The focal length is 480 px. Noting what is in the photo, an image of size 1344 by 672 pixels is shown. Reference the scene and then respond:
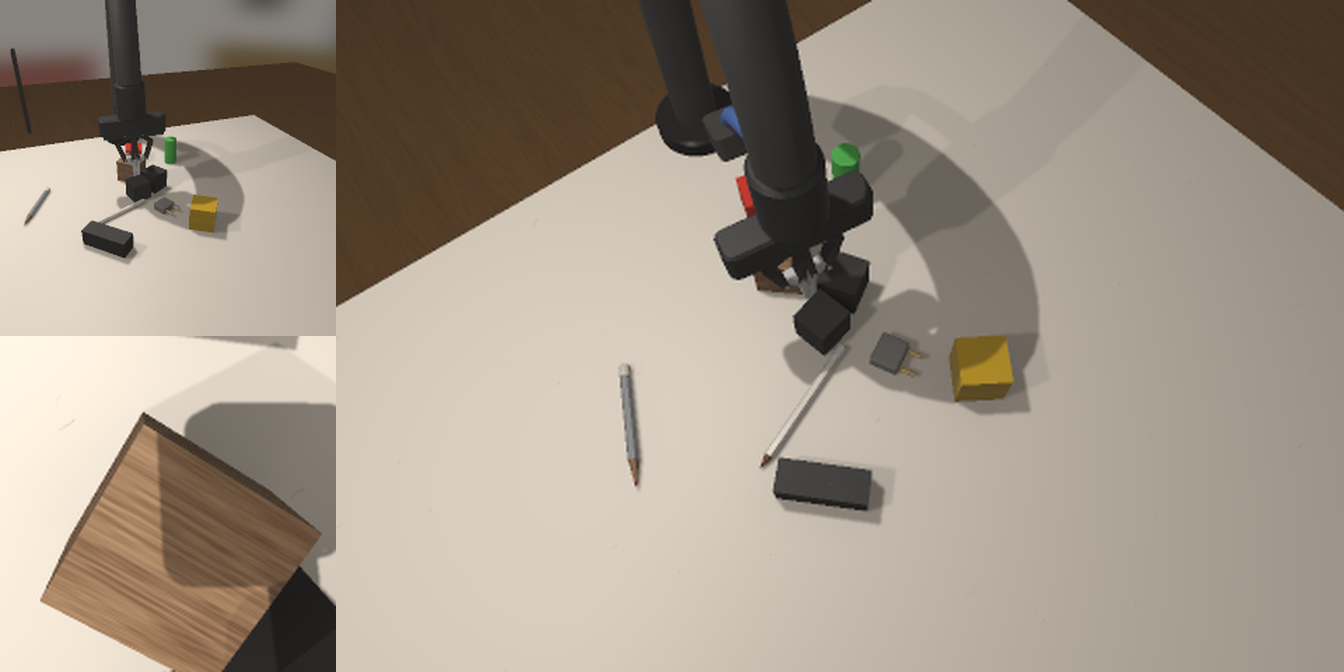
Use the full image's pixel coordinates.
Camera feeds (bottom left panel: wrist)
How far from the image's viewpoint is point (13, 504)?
15.1 centimetres

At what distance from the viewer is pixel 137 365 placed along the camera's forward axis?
0.470 feet

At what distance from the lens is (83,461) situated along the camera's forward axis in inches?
5.88

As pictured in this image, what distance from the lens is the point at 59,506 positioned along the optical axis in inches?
5.99

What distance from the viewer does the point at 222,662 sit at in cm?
11.6

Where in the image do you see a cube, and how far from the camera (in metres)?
(178, 554), 0.108 metres
